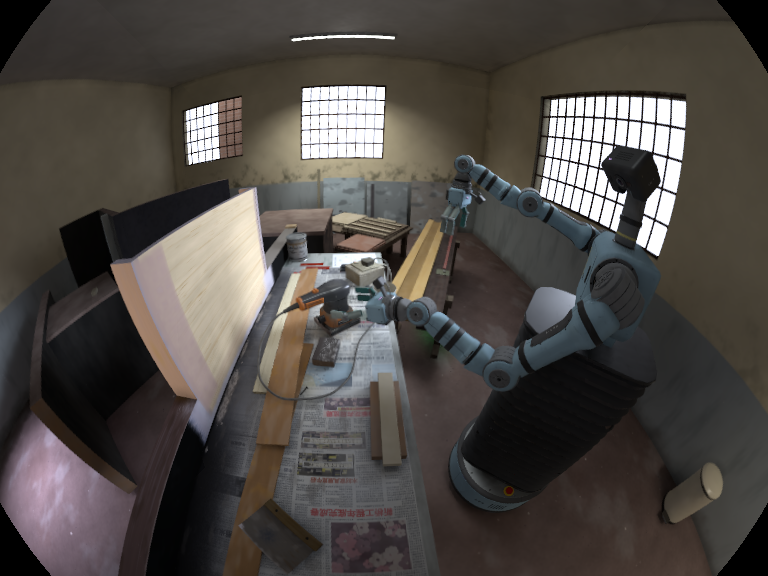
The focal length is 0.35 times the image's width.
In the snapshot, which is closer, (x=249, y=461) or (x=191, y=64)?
(x=249, y=461)

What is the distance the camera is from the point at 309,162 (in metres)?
3.54

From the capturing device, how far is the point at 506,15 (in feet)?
4.10

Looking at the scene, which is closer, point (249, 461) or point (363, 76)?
point (249, 461)

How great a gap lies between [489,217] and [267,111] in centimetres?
371.5

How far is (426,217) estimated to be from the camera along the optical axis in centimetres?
403.1

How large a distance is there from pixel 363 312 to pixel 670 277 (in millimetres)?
1938

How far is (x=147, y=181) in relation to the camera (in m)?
2.61

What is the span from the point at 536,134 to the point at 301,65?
129.73 inches

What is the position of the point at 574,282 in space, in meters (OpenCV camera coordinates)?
(1.764, -0.051, 2.017)

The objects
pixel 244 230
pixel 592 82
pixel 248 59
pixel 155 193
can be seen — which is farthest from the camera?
pixel 155 193

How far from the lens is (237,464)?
39.8 centimetres

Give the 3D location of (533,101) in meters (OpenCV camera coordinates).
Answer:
(1.730, -2.159, 2.190)

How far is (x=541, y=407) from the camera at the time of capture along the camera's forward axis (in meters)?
0.60

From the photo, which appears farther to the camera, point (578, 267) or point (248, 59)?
point (248, 59)

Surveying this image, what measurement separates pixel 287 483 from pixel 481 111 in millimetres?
4582

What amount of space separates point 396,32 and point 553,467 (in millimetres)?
3778

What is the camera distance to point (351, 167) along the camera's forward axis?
11.980 feet

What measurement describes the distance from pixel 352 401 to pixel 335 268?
699 mm

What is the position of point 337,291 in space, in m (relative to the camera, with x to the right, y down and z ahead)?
(-0.131, 0.010, 0.740)

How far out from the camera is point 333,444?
47.5 cm

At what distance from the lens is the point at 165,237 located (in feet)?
1.17

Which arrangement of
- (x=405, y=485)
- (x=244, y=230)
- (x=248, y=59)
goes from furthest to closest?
(x=248, y=59)
(x=244, y=230)
(x=405, y=485)
